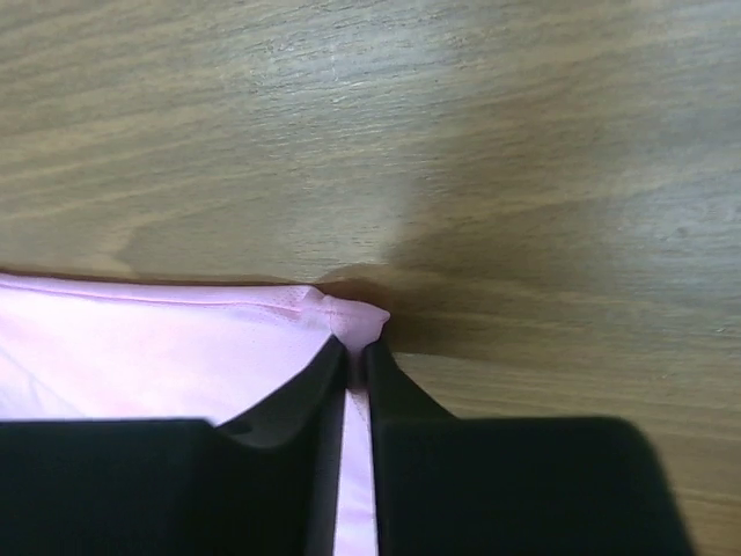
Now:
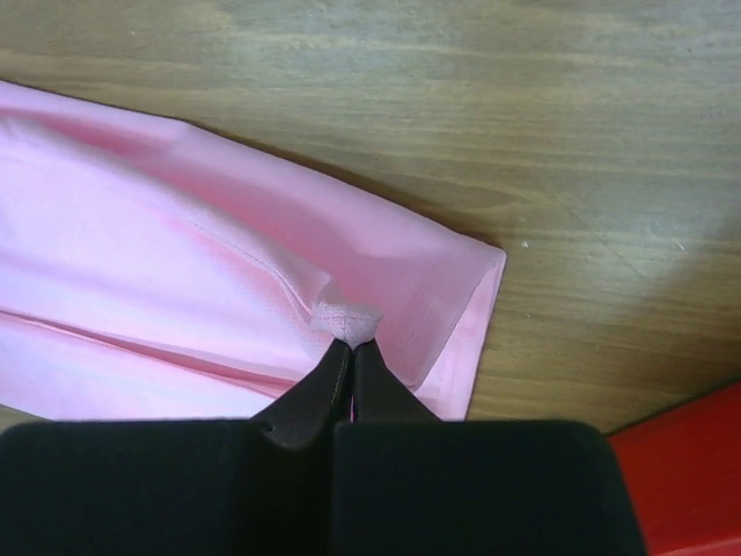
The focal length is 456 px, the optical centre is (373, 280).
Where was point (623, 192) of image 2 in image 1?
hidden
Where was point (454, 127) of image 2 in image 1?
hidden
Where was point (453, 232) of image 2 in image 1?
hidden
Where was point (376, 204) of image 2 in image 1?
hidden
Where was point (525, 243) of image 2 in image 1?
hidden
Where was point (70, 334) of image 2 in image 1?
hidden
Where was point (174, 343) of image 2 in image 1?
hidden
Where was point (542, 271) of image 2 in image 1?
hidden
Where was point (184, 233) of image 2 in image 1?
hidden
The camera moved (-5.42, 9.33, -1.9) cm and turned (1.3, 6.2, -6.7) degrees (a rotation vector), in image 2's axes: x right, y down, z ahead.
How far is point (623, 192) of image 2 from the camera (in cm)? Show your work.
Match in image 1: hidden, so can't triangulate
Estimated depth ≈ 17.0 cm
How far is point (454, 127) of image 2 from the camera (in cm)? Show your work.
Match in image 1: hidden, so can't triangulate
Estimated depth ≈ 17.7 cm
